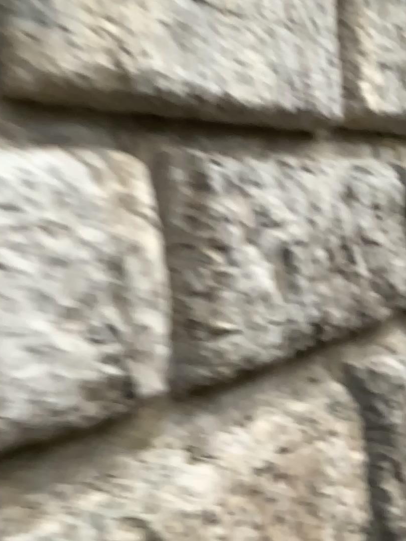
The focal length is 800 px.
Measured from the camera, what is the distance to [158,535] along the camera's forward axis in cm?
106

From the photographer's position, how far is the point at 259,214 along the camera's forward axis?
1.29m

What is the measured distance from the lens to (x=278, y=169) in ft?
4.65

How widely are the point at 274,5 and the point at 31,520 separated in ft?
3.02

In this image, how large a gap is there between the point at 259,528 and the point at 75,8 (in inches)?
30.9

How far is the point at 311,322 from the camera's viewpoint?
148 cm

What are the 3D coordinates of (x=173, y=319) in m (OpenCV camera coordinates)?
(-0.04, 0.07, 1.15)

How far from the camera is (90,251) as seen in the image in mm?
980

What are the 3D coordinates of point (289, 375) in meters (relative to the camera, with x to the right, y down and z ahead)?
(0.16, 0.19, 1.51)

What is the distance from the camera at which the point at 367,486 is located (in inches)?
63.8

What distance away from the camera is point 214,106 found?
1.25m

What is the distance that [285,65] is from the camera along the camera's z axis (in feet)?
4.61

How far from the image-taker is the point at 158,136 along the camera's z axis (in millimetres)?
1237

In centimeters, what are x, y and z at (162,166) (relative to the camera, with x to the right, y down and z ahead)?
(-6, -15, 118)
